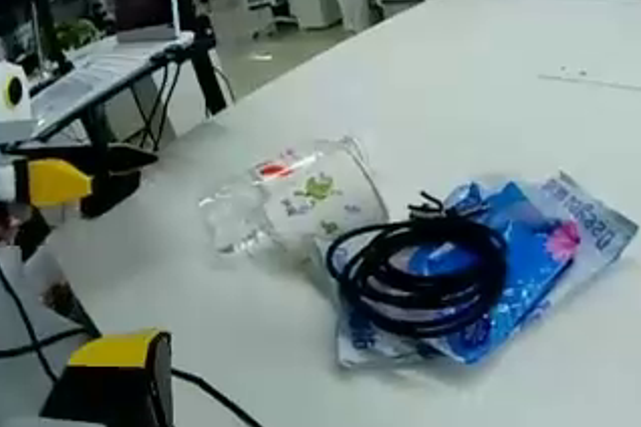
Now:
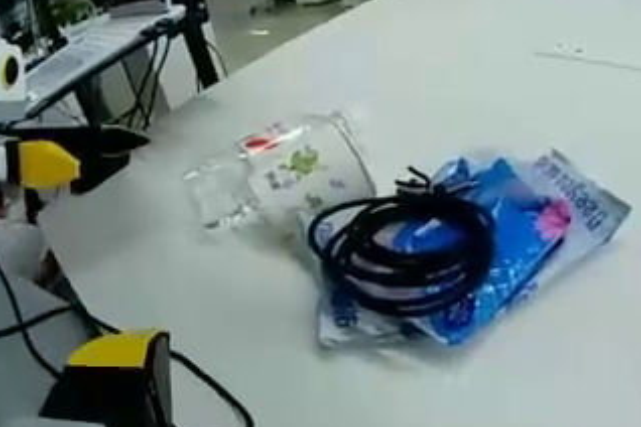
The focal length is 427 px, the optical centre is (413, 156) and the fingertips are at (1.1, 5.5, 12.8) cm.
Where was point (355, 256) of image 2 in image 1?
[372, 279]
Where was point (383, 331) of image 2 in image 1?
[401, 352]
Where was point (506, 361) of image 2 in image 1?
[521, 379]
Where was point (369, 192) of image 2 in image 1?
[383, 217]
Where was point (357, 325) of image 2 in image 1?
[375, 347]
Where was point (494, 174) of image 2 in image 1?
[505, 197]
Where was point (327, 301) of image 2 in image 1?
[345, 323]
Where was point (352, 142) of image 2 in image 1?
[365, 168]
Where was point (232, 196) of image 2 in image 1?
[246, 221]
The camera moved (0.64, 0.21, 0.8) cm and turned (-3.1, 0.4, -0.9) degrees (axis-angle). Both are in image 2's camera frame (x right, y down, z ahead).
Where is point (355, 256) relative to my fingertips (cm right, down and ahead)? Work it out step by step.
Match in image 1: (372, 279)
Lens distortion: small
Without the rotation = (372, 279) rotated by (3.1, -0.4, 0.9) degrees = (368, 254)
Disparity in x = 368 - 355 = 13 px
Pixels from centre = 368 - 413 = -45 px
Depth = (focal length × move right - pixels from centre × move ahead) / disparity = (427 × 0.64 - (-45) × 0.8) / 13 = (273.28 - (-36)) / 13 = 309.28 / 13 = 23.8 cm
Right of the camera = (x - centre x) × depth / focal length = (355 - 413) × 23.8 / 427 = -3.2 cm
Down from the camera = (y - centre y) × depth / focal length = (256 - 156) × 23.8 / 427 = 5.6 cm
Offset = (right, down, depth) - fingertips = (-3.2, 5.6, 23.8) - (1.1, 5.5, 12.8) = (-4.3, 0.1, 11.0) cm
Between the fingers? no
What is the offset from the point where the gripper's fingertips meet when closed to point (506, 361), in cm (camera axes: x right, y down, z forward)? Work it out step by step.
Match in image 1: (521, 379)
Lens distortion: too large to triangulate
Depth by eye ≈ 21.1 cm
Right of the camera ≈ 5.1 cm
Down from the camera ≈ 11.3 cm
Offset = (right, down, depth) - fingertips = (5.1, 11.3, 21.1) - (1.1, 5.5, 12.8) = (4.0, 5.8, 8.3) cm
Between the fingers? no
